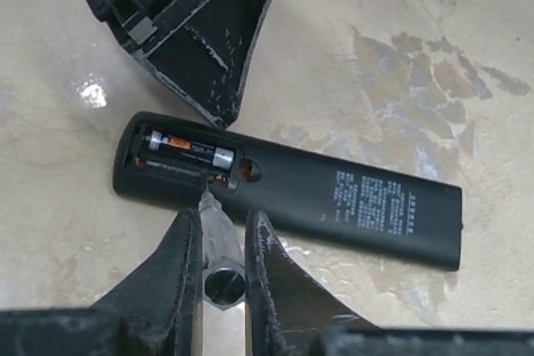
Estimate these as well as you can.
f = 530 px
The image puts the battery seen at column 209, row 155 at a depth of 26.2 cm.
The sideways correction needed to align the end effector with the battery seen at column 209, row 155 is 0.9 cm to the left.
